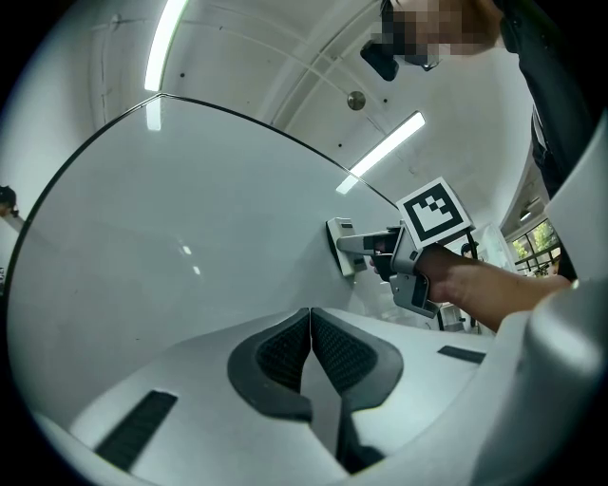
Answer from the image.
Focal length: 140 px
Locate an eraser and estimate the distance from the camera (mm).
346,263, 253mm
